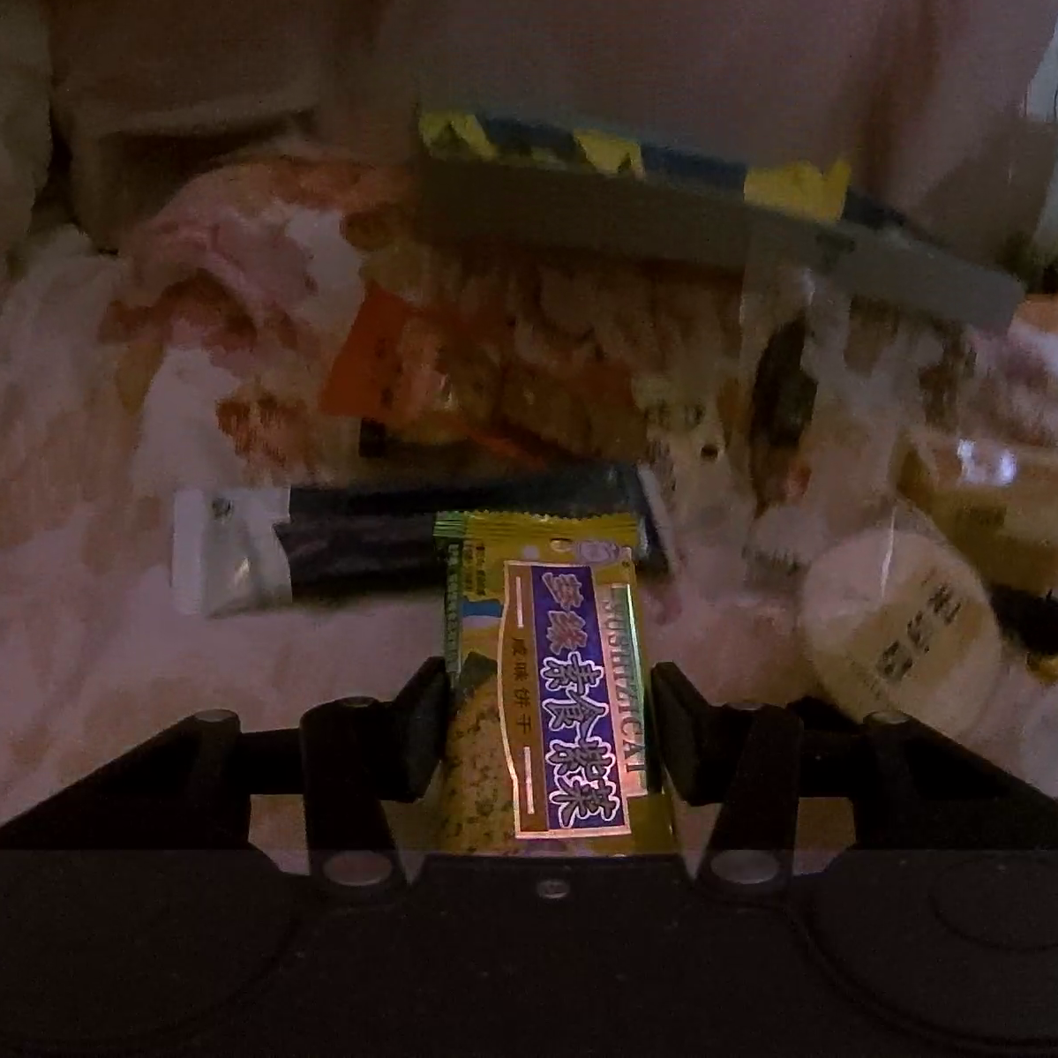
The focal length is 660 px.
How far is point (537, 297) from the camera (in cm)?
28.0
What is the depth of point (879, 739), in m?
0.087
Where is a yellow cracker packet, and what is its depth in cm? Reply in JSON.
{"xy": [552, 753], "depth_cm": 12.0}
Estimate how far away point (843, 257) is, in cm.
25.8
